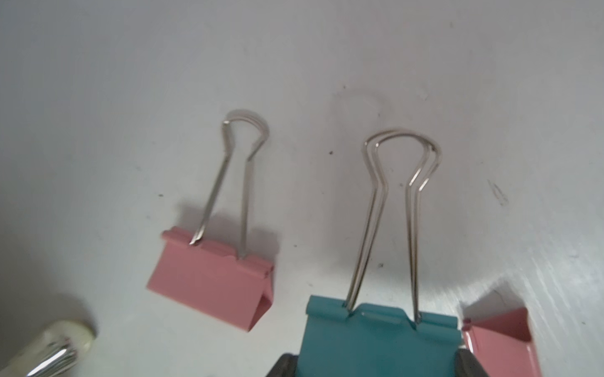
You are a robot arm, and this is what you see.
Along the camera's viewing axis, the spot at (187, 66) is 13 cm out.
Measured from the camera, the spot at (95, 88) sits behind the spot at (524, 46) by 7 cm.
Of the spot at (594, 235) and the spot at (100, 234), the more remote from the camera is the spot at (100, 234).
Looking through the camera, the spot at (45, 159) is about 17 cm away.
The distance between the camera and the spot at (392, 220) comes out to 11 cm.
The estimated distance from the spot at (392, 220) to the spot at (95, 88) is 14 cm.
